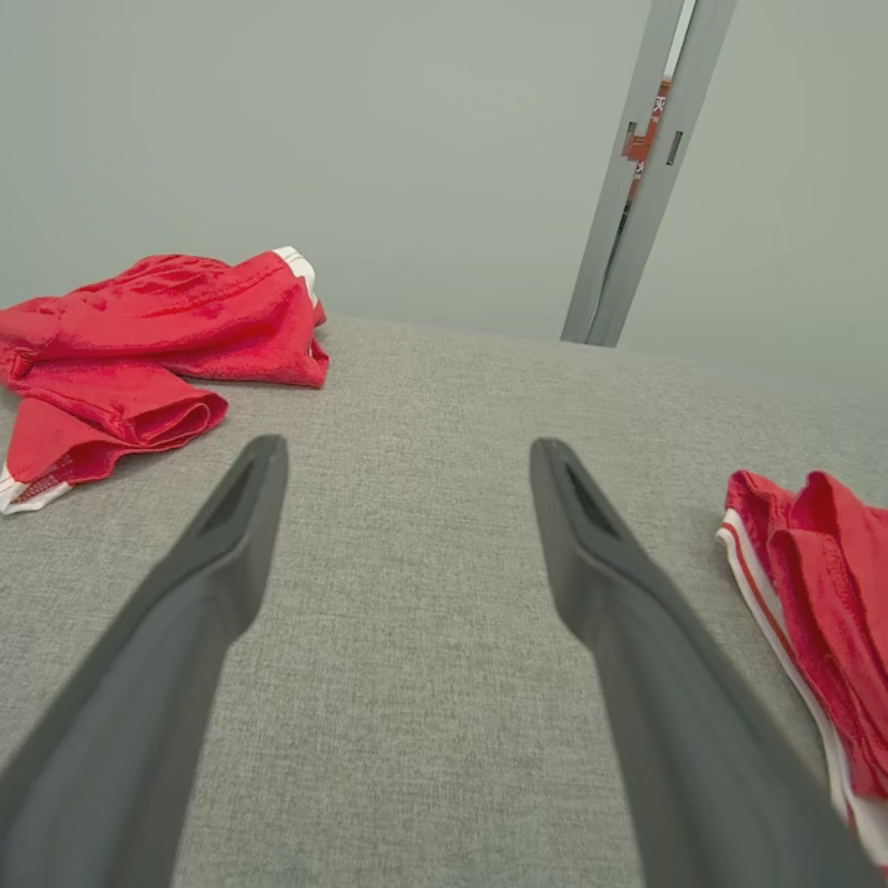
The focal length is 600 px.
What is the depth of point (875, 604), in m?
0.207
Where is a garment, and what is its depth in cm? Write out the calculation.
Position in the image: (200, 318)
Edges: (18, 407), (323, 308)
Size in pixels = √((323 - 18)² + (407 - 308)²) = 321 px
True size ≈ 16.9 cm
Distance = focal length · true size / size in pixels = 600 · 16.9 / 321 = 31.6 cm
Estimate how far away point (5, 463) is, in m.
0.261
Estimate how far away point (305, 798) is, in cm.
17.3
